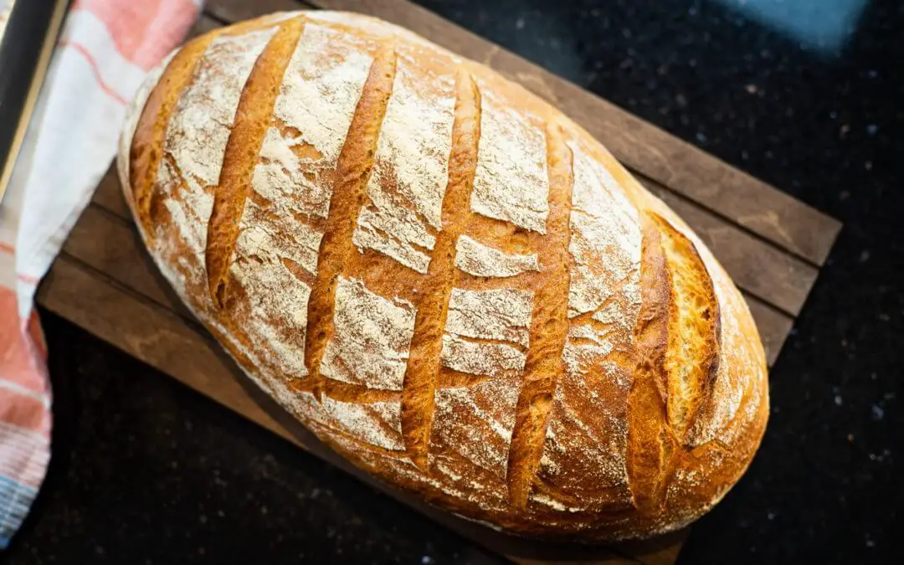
In camera coordinates, the sourdough bread loaf at (444, 279) has a depth of 14.8 in.
The 3D distance between the sourdough bread loaf at (444, 279) and point (2, 387) comes to 9.0 in.
The distance between the lens and point (247, 464) is 18.4 in.
From the lens, point (280, 93) is about 15.1 in away.
In the real scene, point (280, 93) and point (597, 249) are separated by 5.9 in, point to point.
Relative to the camera, point (2, 387) sits at a depth of 17.2 in.
